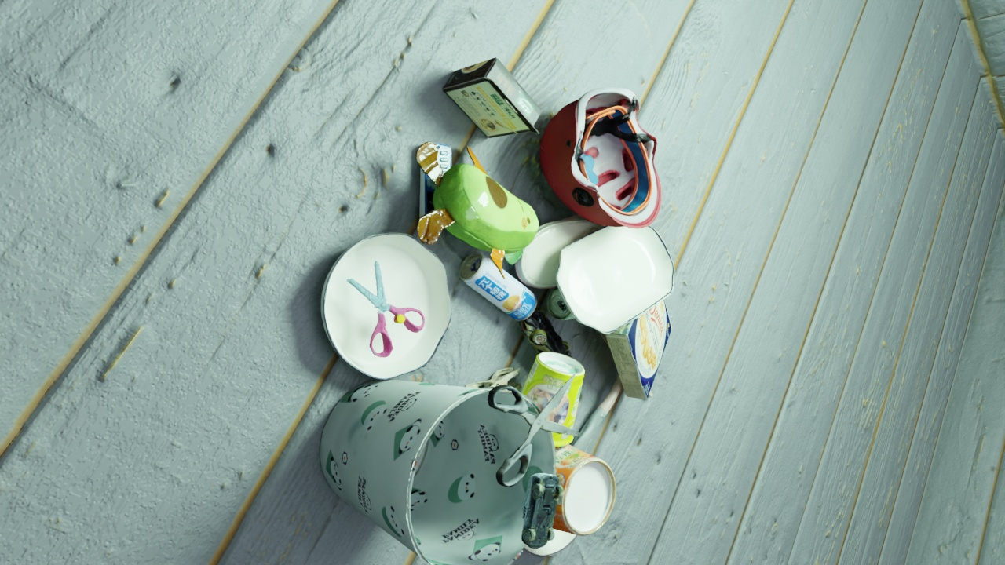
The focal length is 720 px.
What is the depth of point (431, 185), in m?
1.058
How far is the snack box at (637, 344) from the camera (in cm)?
132.7
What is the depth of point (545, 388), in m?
1.104
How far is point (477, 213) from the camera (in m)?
1.011
